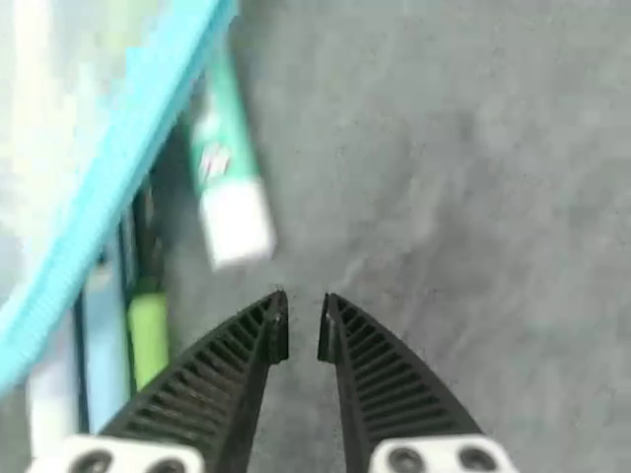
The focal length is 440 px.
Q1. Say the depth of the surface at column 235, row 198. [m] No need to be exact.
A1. Around 0.15 metres.

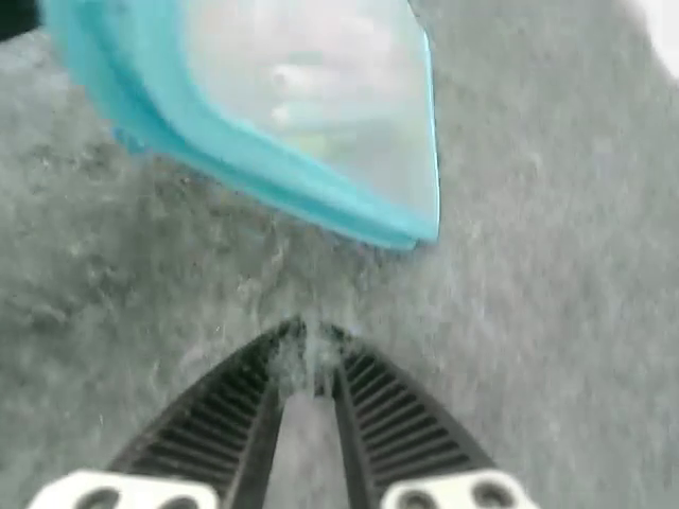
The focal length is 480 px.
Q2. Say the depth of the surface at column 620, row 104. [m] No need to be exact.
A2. Around 0.35 metres.

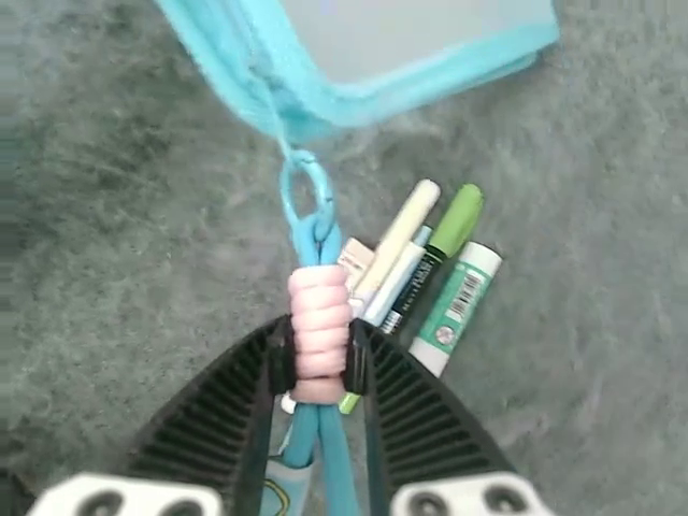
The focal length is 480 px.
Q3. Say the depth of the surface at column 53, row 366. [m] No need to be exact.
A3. Around 0.23 metres.

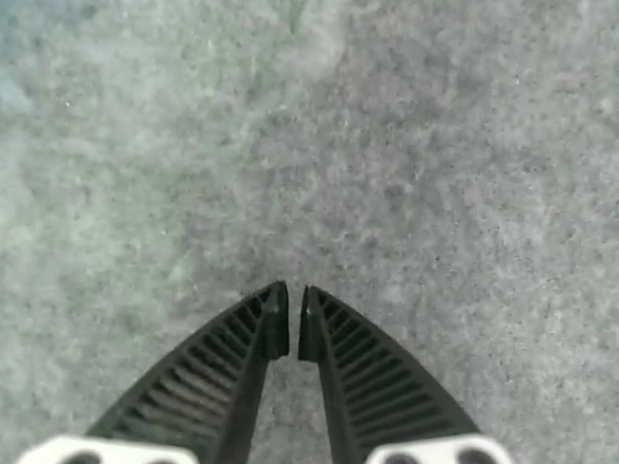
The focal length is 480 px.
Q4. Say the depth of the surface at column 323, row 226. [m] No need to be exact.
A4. Around 0.13 metres.

